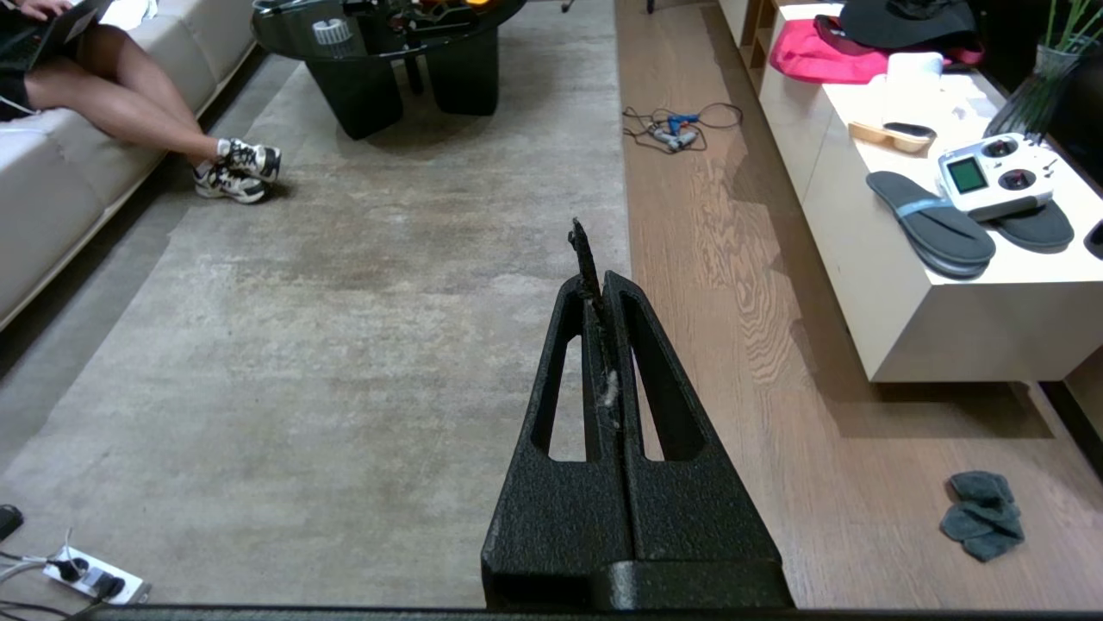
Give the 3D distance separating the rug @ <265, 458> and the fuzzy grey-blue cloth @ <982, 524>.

approx 145.2 cm

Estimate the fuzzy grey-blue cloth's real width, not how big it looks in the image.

That'd be about 13.2 cm.

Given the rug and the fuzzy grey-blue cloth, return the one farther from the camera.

The rug is more distant.

